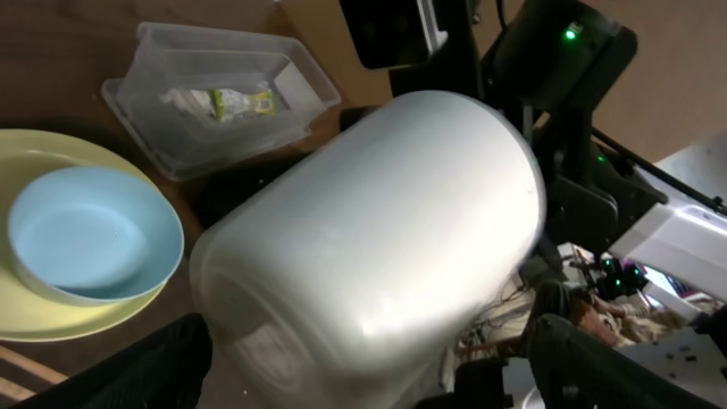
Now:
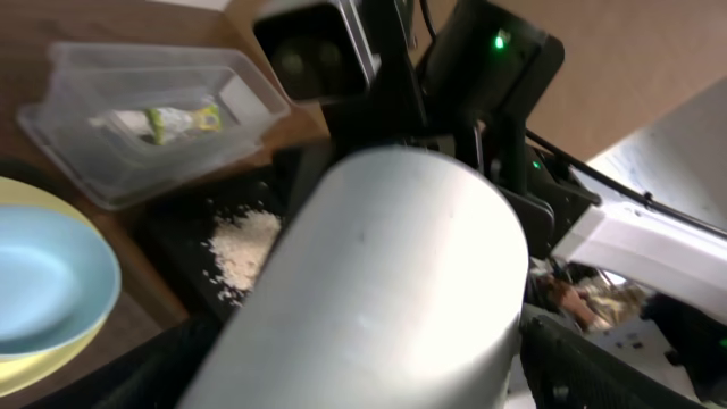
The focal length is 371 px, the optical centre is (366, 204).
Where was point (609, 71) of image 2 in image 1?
[671, 77]
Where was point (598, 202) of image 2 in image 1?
[664, 201]
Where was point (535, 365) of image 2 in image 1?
on the gripper
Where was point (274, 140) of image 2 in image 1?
[322, 128]
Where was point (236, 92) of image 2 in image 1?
[290, 79]
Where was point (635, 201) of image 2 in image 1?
[703, 205]
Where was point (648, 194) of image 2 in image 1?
[717, 199]
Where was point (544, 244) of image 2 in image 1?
[603, 239]
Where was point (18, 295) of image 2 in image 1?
[98, 249]
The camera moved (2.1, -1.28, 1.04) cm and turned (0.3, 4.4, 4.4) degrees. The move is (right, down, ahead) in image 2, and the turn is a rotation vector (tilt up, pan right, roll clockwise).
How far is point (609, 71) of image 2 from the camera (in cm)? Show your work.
Match in image 1: (671, 77)
Lens distortion: small
Without the rotation = (671, 77) rotated by (-0.3, -4.4, -4.4) degrees = (616, 66)
Disparity in x = 616 − 609 = 7 px, too small to triangulate
Depth ≈ 72.7 cm
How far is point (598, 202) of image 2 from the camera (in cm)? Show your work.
Match in image 1: (664, 201)
Lens distortion: small
Without the rotation = (664, 201) rotated by (-0.3, -4.4, -4.4) degrees = (619, 183)
Disparity in x = 619 − 598 = 21 px
Pixels from centre = 619 − 366 = 253 px
Depth = (focal length × move right − pixels from centre × move ahead) ÷ disparity = (371 × 2.1 − 253 × 1.04) ÷ 21 = (779.1 − 263.12) ÷ 21 = 515.98 ÷ 21 = 24.6 cm
